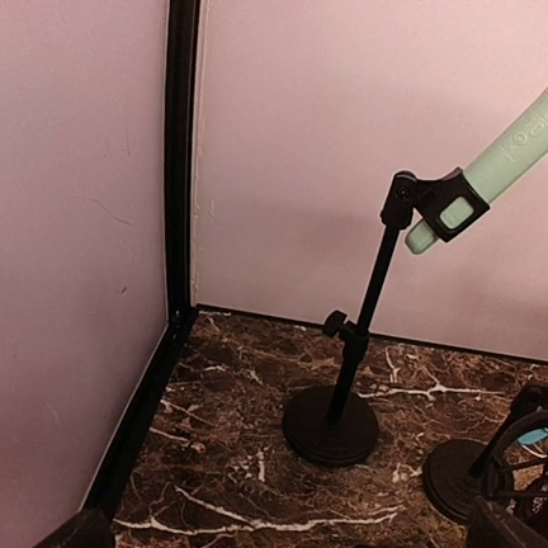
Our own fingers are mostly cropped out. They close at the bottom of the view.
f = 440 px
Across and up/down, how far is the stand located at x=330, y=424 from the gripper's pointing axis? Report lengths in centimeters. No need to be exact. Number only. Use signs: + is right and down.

5, 23

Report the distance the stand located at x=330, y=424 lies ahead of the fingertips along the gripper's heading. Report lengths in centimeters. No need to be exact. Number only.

32

